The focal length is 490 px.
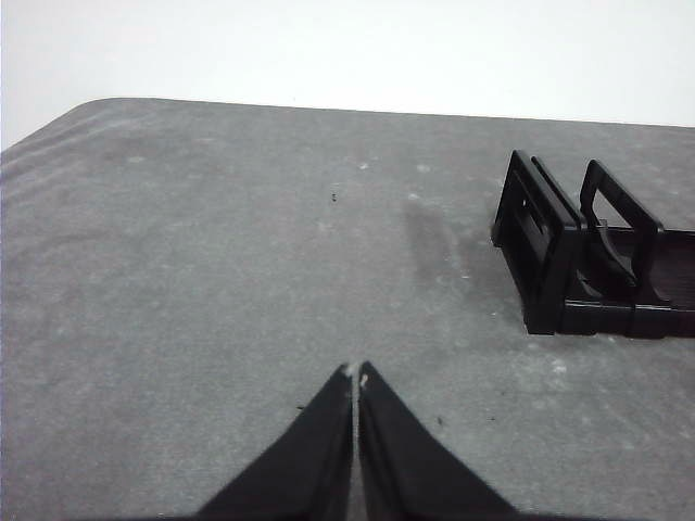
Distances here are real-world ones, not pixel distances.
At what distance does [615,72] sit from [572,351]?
530 millimetres

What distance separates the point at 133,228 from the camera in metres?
0.40

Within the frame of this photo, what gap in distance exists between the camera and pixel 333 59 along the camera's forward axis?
2.185 feet

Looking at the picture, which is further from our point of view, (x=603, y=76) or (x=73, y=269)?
(x=603, y=76)

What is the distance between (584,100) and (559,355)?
52.4 cm

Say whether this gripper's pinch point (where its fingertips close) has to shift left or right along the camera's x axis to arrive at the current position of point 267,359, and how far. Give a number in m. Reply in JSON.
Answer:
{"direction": "left", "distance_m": 0.052}

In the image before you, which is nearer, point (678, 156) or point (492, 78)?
point (678, 156)

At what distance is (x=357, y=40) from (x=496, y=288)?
44.1 cm

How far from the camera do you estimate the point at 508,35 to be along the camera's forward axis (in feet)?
2.12

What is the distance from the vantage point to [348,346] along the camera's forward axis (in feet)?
0.97

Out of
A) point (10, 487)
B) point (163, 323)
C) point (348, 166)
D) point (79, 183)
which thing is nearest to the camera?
point (10, 487)

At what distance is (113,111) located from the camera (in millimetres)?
641

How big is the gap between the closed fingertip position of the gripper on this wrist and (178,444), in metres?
0.15

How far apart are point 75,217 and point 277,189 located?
0.17 m

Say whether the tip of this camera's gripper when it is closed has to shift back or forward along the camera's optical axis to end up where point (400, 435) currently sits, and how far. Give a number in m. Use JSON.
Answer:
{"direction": "back", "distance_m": 0.037}

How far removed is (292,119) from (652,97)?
0.50 meters

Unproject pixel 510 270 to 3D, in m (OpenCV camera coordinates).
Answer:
(0.117, 0.007, 0.374)

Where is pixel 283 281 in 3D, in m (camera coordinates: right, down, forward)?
(-0.051, 0.014, 0.348)

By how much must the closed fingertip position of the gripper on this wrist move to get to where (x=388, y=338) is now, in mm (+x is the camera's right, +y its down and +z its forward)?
(19, 18, 182)

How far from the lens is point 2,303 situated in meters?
0.31

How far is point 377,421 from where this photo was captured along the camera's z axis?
0.09 meters

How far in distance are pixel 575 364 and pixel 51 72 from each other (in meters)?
0.74

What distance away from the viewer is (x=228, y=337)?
29.9 cm

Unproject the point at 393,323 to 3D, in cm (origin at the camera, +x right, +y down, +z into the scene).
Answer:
(2.4, 4.0, 31.7)

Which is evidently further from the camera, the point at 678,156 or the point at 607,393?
the point at 678,156

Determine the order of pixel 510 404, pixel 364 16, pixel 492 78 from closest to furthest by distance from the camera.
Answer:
pixel 510 404, pixel 364 16, pixel 492 78

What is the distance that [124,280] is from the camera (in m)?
0.34
